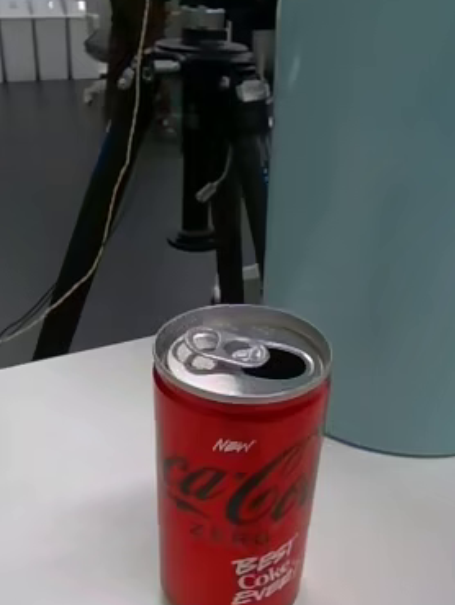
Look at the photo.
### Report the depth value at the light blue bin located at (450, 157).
Estimated at 0.234 metres.

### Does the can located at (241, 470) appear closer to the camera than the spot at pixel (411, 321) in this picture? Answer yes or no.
yes

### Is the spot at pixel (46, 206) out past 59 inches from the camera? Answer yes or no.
yes

